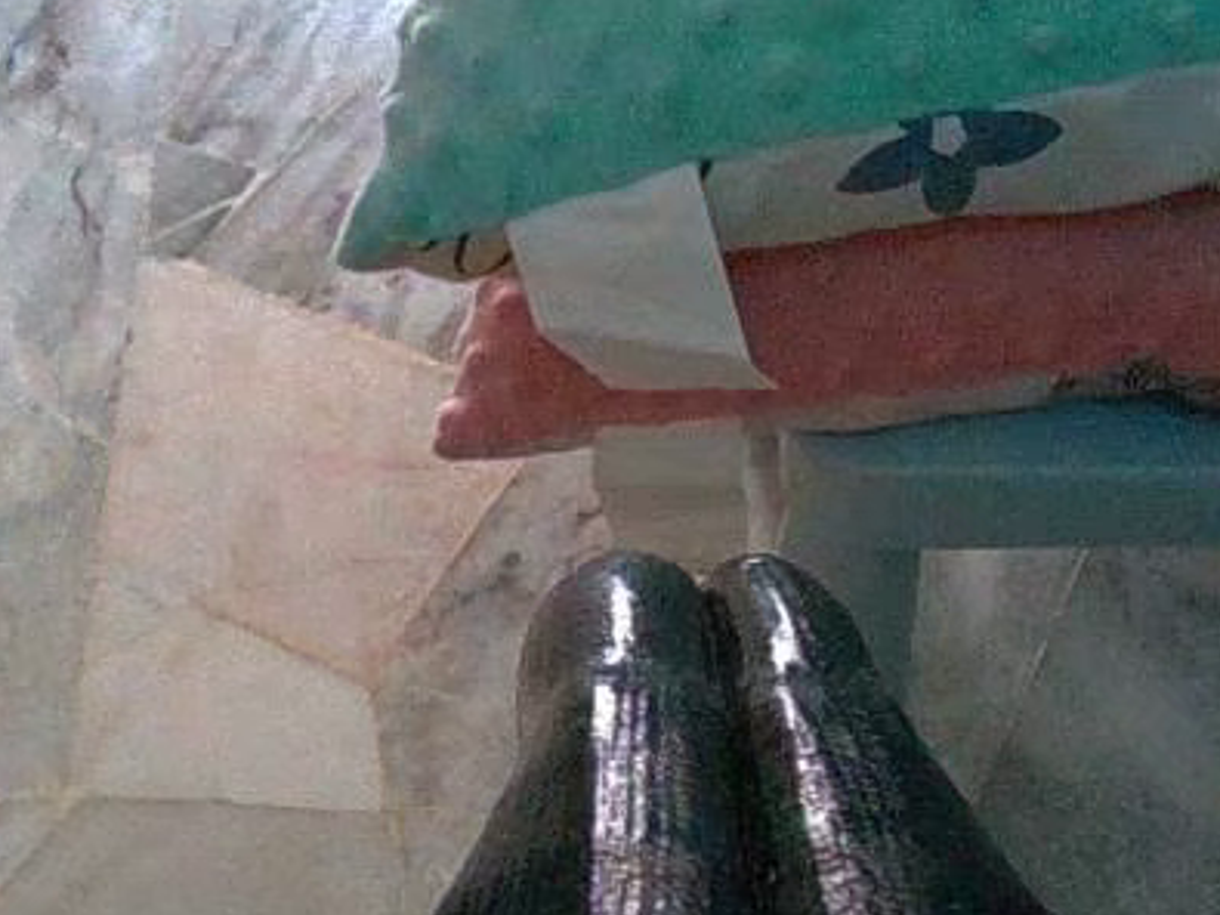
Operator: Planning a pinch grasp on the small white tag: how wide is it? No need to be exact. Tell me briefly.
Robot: Around 4 cm, I'd say.
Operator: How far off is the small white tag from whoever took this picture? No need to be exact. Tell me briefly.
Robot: Maybe 29 cm.
